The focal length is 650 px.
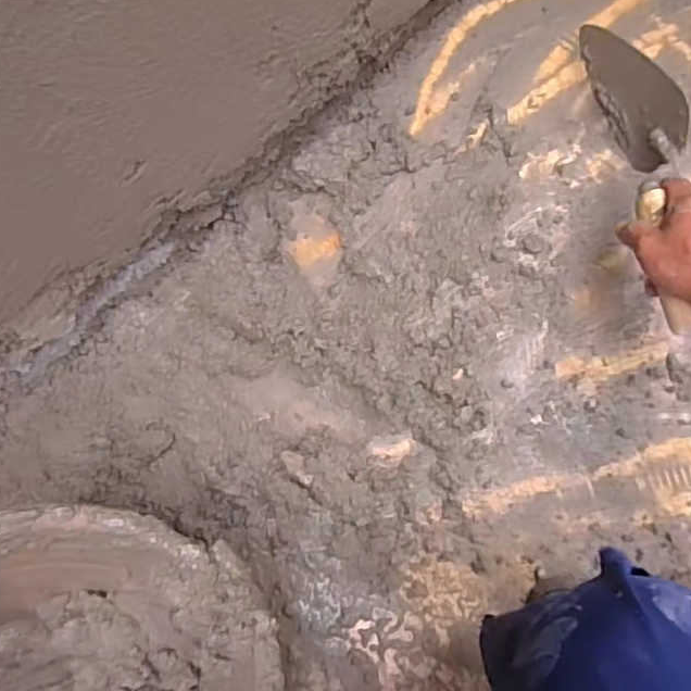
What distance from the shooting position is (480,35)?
2.146ft

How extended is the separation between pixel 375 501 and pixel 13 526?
294 mm

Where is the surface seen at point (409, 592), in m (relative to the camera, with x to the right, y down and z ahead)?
(0.056, 0.218, 0.589)

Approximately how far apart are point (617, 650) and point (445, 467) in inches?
14.75

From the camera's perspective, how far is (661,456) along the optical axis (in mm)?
587

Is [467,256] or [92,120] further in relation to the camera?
[467,256]

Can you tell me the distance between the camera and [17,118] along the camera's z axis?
0.364 m

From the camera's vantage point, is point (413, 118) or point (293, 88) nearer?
point (293, 88)

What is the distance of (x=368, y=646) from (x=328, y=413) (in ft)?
0.676

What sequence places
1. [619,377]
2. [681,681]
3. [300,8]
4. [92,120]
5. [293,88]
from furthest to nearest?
[619,377], [293,88], [300,8], [92,120], [681,681]

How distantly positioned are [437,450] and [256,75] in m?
0.355

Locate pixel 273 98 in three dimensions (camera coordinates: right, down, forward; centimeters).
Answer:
(-5.9, -20.2, 52.8)

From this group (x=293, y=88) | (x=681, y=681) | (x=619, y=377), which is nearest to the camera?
(x=681, y=681)

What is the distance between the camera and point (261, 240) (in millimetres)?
616

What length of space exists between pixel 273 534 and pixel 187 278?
0.255 m

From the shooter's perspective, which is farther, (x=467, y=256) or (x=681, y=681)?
(x=467, y=256)

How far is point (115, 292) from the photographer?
2.009 feet

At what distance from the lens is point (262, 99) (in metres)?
0.516

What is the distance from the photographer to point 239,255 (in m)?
0.621

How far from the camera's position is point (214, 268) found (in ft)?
2.029

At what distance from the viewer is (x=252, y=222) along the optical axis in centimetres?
62.1

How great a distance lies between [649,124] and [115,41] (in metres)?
0.444

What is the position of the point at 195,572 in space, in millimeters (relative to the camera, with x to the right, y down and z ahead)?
(-107, 160, 474)
